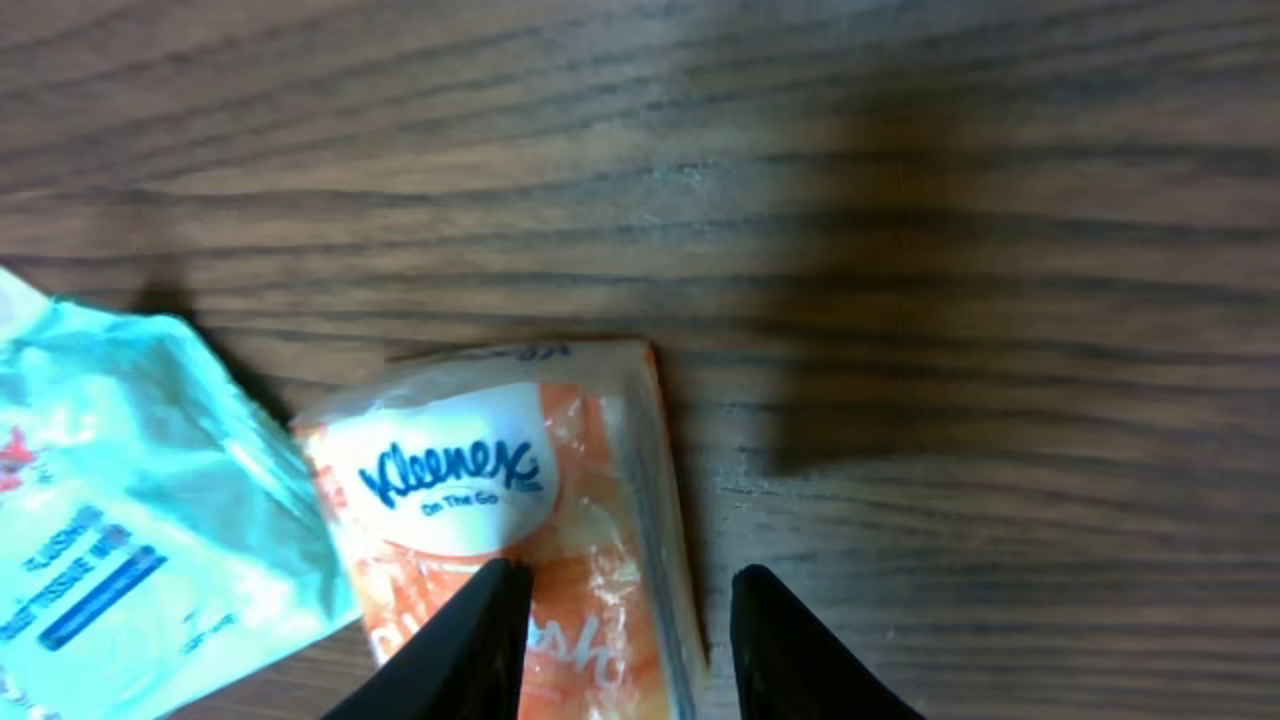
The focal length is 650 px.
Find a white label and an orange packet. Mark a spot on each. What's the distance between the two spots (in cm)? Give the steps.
White label: at (443, 463), depth ~ 9.2 cm
Orange packet: at (487, 459), depth ~ 9.1 cm
Difference across the image ~ 0.7 cm
Depth difference = 9.2 - 9.1 = 0.1 cm
Straight-line distance = sqrt(difference across the image**2 + depth difference**2) = sqrt(0.7**2 + 0.1**2) = 0.7 cm
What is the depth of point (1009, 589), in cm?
10.8
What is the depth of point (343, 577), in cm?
12.2
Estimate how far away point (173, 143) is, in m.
0.111
